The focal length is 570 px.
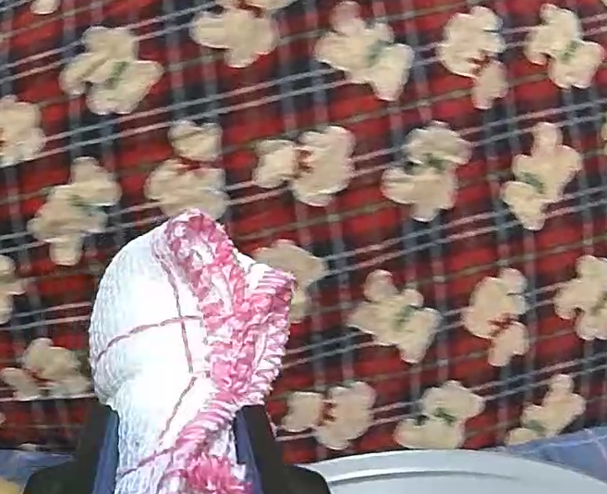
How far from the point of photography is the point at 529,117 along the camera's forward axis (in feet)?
1.461

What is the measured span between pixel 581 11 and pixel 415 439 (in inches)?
15.96

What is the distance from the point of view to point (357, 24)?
0.424 metres

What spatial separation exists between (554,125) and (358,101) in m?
0.175

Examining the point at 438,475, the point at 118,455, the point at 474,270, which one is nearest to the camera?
the point at 118,455

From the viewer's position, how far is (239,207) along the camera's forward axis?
17.05 inches

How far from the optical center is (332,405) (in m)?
0.471

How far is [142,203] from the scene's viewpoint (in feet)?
1.399

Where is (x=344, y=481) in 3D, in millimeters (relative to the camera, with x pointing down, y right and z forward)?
(143, 30, 333)

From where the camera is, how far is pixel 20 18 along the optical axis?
0.407 metres

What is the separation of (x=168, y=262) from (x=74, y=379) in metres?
0.366

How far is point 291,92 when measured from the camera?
1.395 feet

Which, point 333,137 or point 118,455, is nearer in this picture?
point 118,455

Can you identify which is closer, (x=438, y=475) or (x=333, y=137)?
(x=438, y=475)

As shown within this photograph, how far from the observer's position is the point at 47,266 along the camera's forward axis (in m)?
0.429

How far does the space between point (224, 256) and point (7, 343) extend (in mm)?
390

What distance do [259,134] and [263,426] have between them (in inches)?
13.44

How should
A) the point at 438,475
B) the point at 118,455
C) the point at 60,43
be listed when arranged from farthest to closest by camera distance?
the point at 60,43
the point at 438,475
the point at 118,455

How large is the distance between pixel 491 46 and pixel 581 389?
304mm

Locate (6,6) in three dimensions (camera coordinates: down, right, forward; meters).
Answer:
(-0.214, -0.244, 0.410)

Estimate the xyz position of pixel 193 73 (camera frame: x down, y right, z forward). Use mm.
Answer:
(-133, -80, 414)

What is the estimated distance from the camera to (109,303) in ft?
0.445

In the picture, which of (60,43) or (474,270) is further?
(474,270)
